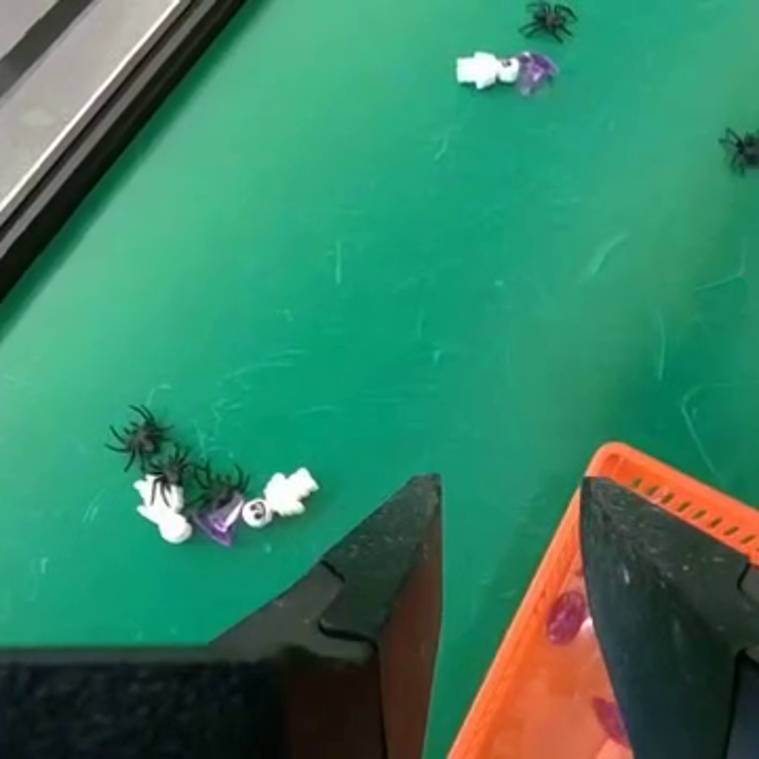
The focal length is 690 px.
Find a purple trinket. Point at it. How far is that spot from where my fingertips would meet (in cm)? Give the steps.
Where the fingertips would meet: pixel (513, 505), depth ≈ 11.0 cm
Purple trinket: pixel (568, 612), depth ≈ 30.0 cm
Forward = object depth - fingertip depth = 30.0 - 11.0 = 19.0 cm
Right of the fingertips ≈ 4.2 cm
Down from the fingertips ≈ 8.1 cm
Total distance = sqrt(forward^2 + right^2 + down^2) = sqrt(19.0^2 + 4.2^2 + 8.1^2) = 21.1 cm
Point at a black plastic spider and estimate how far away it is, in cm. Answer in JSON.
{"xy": [142, 439], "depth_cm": 33.5}
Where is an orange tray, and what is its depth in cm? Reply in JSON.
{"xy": [545, 713], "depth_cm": 28.9}
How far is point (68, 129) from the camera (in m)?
0.381
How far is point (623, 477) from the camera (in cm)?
27.9
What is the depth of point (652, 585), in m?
0.076
